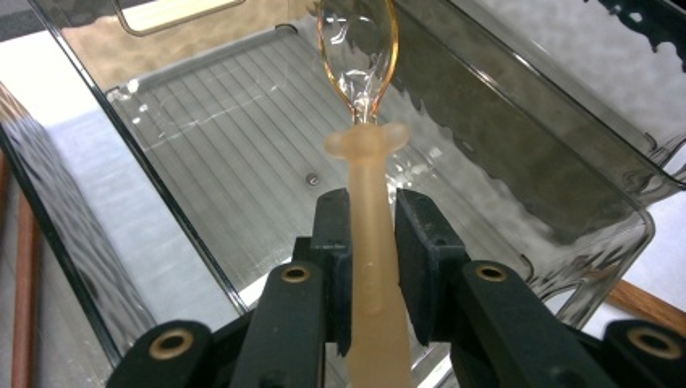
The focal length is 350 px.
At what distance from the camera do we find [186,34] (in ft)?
0.768

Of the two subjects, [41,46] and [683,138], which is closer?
[41,46]

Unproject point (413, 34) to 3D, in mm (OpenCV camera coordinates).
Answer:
(41, -92, 202)

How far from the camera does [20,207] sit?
17.7cm

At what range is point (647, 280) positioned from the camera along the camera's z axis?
0.222 metres

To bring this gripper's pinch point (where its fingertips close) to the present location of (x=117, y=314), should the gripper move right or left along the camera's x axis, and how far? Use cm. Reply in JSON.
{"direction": "left", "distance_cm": 8.4}

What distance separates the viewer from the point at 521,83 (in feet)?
0.617

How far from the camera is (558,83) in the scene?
29.8 cm

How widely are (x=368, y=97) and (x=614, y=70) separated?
0.286 metres

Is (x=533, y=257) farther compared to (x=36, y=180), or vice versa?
(x=533, y=257)

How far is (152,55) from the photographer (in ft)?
0.753

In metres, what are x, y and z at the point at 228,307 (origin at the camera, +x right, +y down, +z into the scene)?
(-0.057, 0.057, 0.175)

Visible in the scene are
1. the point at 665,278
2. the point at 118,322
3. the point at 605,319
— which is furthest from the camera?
the point at 665,278

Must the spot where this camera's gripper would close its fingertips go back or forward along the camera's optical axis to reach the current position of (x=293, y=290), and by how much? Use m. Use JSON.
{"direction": "back", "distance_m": 0.049}

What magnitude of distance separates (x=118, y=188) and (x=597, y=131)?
25.3cm

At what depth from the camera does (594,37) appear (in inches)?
10.98

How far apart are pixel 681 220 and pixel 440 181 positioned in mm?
181

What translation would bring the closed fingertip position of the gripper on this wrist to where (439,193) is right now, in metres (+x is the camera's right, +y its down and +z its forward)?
(0.053, -0.008, 0.114)

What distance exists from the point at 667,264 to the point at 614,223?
4.83 inches

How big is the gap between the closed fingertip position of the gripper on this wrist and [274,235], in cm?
9.7

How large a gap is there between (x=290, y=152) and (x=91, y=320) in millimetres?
145

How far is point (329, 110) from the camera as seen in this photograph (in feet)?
0.809

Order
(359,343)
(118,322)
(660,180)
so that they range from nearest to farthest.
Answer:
1. (359,343)
2. (118,322)
3. (660,180)

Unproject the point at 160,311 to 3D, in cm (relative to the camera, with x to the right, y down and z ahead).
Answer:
(-8.8, 5.7, 17.0)

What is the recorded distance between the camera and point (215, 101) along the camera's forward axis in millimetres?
235

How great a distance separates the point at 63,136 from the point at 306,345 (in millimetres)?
228

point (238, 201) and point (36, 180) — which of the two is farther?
point (238, 201)
